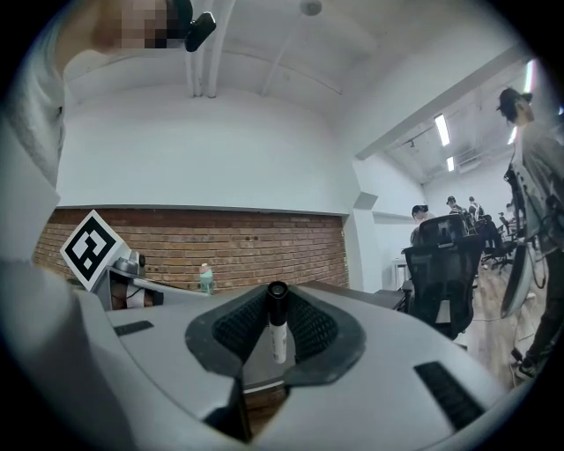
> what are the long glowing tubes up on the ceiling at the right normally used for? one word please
lighting
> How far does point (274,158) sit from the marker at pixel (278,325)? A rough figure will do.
1311 millimetres
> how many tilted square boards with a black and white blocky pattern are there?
just one
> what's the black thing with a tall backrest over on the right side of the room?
an office chair
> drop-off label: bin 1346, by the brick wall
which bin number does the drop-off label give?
the label says bin 1346.
